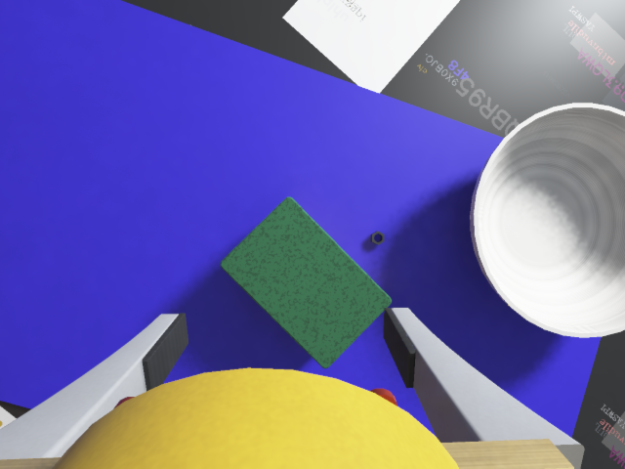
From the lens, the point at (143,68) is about 9.4 inches away.
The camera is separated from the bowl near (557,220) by 10.1 inches.
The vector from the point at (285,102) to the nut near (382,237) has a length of 5.1 inches.
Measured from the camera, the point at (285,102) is 9.7 inches away.
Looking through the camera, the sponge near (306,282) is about 8.2 inches away.
